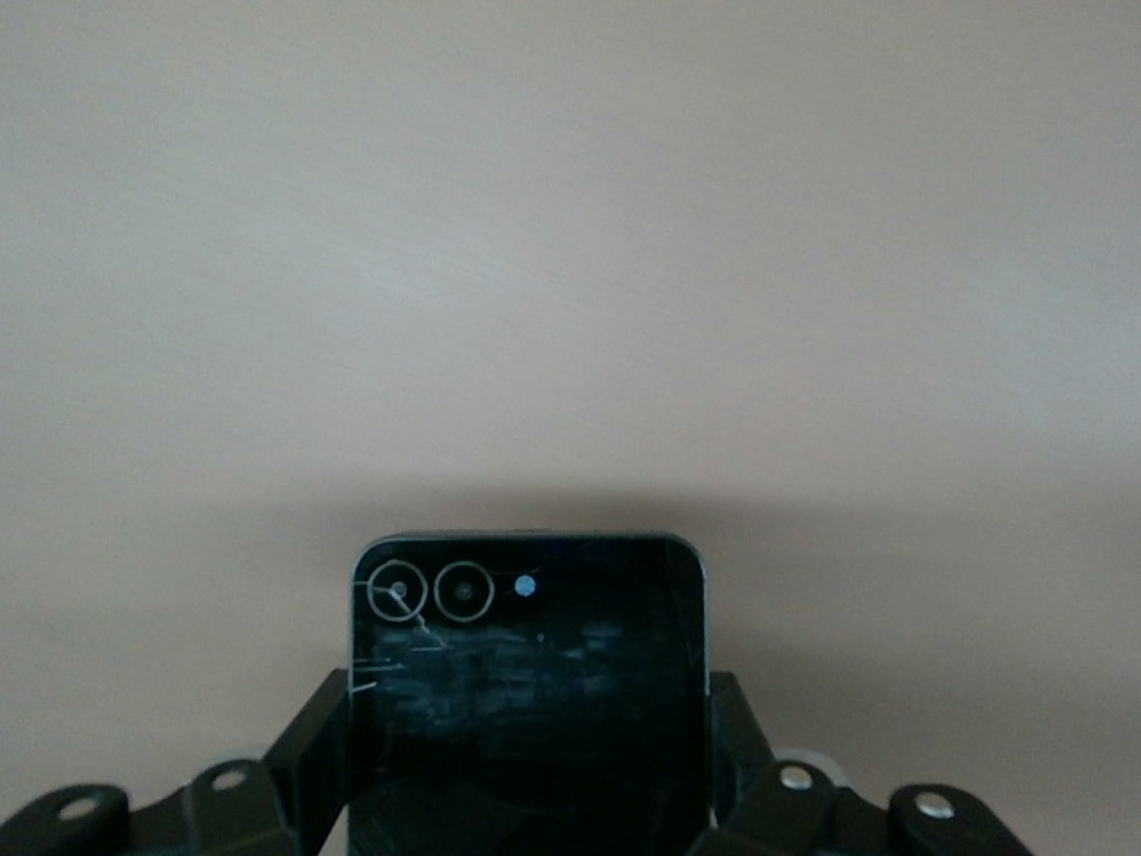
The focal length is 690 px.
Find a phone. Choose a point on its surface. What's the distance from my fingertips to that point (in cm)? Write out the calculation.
Where the fingertips would meet: at (532, 697), depth ≈ 16.4 cm
Phone: at (528, 673), depth ≈ 13.8 cm
Ahead = object depth − fingertip depth = 13.8 − 16.4 = -2.6 cm
Right of the fingertips ≈ 0.1 cm
Down from the fingertips ≈ -1.5 cm
Total distance = √(ahead² + right² + down²) = √((-2.6)² + 0.1² + (-1.5)²) = 3.0 cm
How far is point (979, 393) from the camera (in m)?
0.237
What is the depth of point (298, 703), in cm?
23.1
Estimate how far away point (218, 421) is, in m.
0.223
